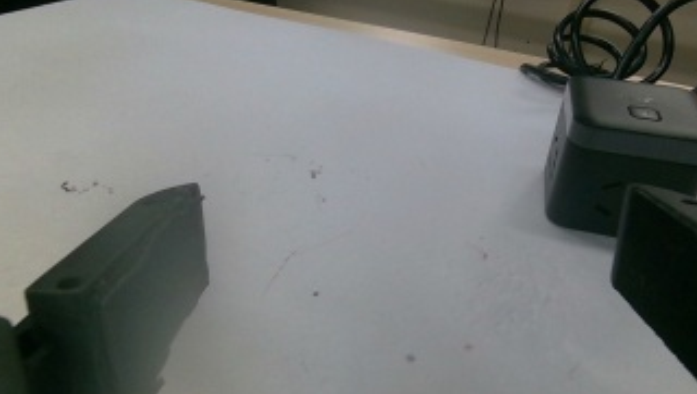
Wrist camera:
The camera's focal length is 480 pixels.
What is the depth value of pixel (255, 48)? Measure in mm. roughly 430 millimeters
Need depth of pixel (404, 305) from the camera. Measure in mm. roughly 188 millimeters
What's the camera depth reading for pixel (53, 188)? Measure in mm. roughly 253 millimeters
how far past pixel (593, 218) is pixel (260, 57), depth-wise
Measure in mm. roughly 193 millimeters
